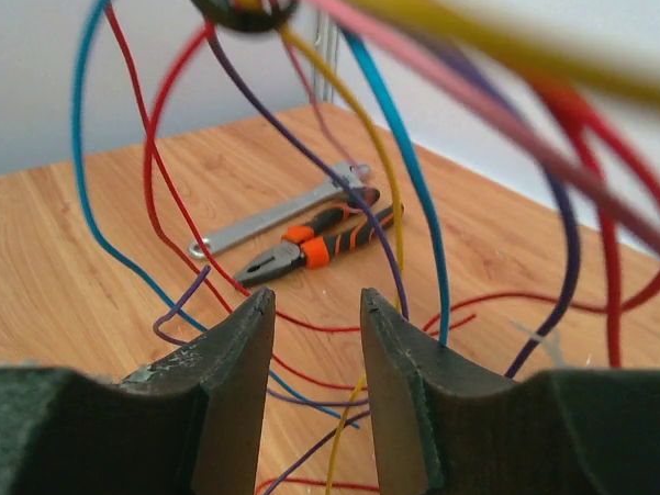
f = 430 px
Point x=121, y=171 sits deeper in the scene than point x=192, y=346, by 0.404 metres.
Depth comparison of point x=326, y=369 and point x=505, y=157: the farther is point x=505, y=157.
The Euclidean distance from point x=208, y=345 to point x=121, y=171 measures 0.473 metres.
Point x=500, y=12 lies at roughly 0.497 metres from the camera.
